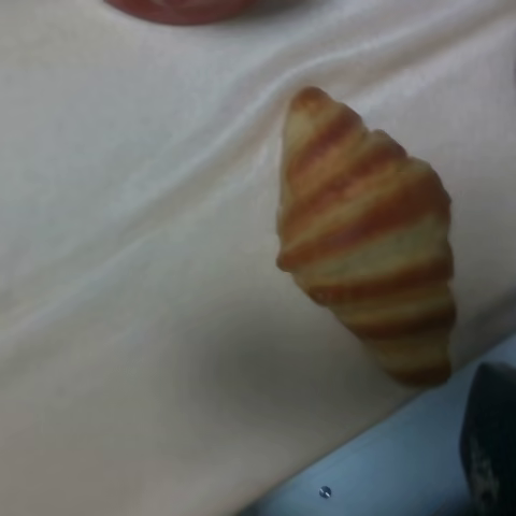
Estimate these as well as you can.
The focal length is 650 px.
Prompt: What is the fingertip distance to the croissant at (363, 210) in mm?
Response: approximately 192 millimetres

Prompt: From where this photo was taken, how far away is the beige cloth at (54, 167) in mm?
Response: approximately 320 millimetres

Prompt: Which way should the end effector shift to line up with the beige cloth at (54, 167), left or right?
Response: left

